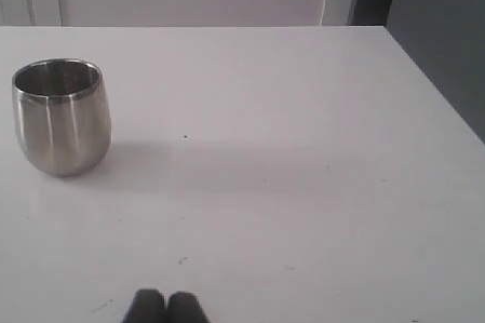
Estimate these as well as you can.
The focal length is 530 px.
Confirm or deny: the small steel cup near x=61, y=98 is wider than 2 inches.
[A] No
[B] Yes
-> B
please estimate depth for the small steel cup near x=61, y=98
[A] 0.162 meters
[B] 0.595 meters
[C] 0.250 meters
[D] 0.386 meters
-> D
